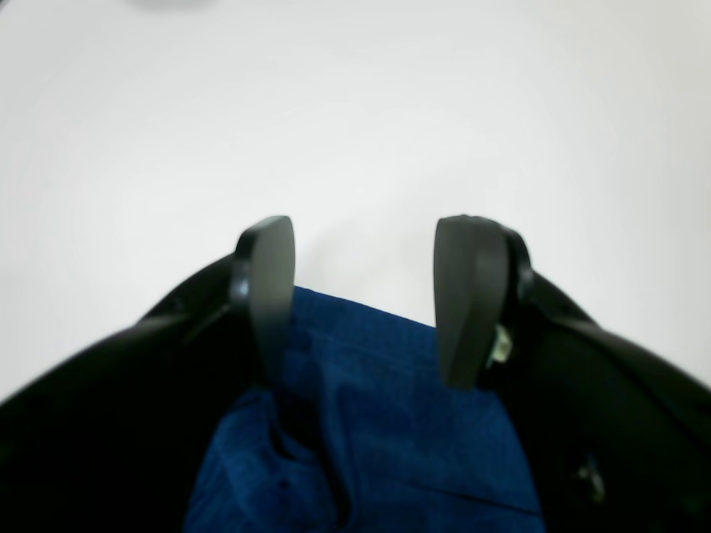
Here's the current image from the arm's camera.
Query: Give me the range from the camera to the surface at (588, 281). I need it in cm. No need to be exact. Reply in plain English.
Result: The surface at (588, 281) sits 25 cm from the camera.
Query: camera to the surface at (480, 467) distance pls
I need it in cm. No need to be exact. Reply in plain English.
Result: The surface at (480, 467) is at a depth of 20 cm.
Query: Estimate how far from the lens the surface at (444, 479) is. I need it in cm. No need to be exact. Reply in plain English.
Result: In this image, the depth of the surface at (444, 479) is roughly 19 cm.
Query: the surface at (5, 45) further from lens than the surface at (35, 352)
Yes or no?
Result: Yes
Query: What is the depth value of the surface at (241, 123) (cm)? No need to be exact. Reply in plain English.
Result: Along the camera's viewing axis, the surface at (241, 123) is 22 cm out.
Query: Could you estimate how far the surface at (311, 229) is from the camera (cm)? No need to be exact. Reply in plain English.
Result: By my estimate, the surface at (311, 229) is 22 cm from the camera.
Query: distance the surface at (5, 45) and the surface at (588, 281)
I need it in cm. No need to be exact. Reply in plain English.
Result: The real-world distance between the surface at (5, 45) and the surface at (588, 281) is approximately 35 cm.
